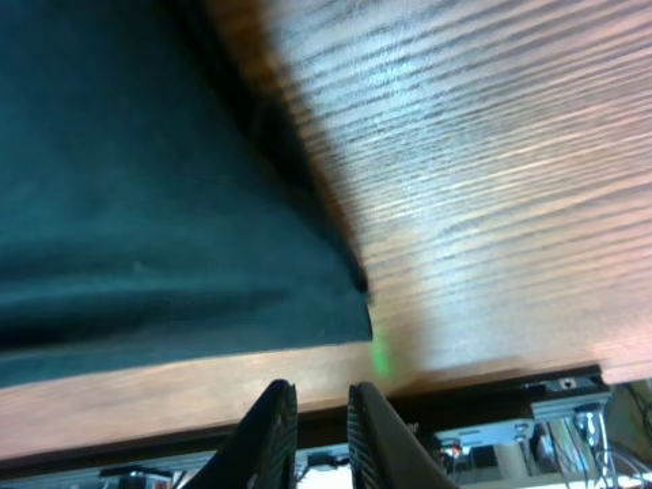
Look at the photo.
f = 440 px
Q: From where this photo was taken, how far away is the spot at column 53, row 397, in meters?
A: 0.290 m
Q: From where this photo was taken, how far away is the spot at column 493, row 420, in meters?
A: 0.304 m
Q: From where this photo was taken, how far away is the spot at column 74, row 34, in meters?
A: 0.092 m
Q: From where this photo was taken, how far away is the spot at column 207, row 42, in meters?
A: 0.099 m
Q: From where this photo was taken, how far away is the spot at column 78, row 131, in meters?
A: 0.111 m
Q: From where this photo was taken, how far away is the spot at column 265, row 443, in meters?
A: 0.065 m
